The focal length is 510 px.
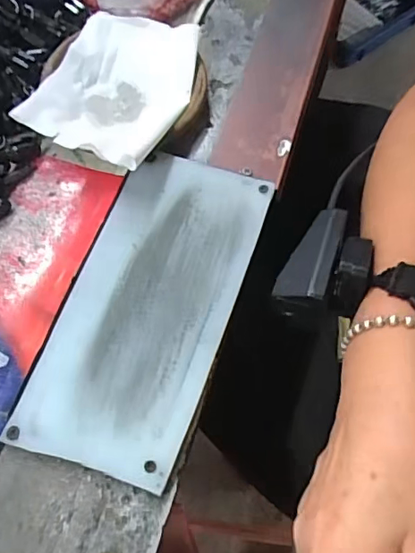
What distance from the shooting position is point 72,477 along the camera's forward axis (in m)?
0.271

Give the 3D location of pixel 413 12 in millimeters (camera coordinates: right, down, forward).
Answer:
(480, -614, 1206)

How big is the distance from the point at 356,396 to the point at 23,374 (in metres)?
0.181

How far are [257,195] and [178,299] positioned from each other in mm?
85

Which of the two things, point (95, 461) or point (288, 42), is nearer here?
point (95, 461)

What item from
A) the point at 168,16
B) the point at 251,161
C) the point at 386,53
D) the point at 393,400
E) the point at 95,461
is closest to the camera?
the point at 393,400

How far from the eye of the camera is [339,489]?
229 millimetres

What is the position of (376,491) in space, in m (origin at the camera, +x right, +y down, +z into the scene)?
(0.071, 0.090, 0.218)

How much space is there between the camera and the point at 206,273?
0.309 meters

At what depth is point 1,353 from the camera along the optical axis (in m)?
0.297

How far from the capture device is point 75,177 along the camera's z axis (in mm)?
346

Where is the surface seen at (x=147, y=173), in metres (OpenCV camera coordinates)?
(-0.040, -0.068, 0.338)

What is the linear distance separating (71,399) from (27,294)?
0.072m

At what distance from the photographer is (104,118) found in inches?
13.92

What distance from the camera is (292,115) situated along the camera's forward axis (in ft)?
1.174

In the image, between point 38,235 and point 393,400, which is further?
point 38,235

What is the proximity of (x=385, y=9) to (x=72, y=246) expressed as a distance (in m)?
1.202

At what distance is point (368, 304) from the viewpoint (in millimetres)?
273

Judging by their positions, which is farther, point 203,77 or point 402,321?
point 203,77

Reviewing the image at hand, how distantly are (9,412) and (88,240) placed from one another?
112 millimetres

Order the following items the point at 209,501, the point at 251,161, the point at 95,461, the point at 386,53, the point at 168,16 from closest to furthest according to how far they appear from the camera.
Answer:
the point at 95,461 → the point at 251,161 → the point at 168,16 → the point at 209,501 → the point at 386,53

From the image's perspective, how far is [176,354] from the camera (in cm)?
29.0

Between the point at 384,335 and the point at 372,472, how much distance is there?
0.066 m
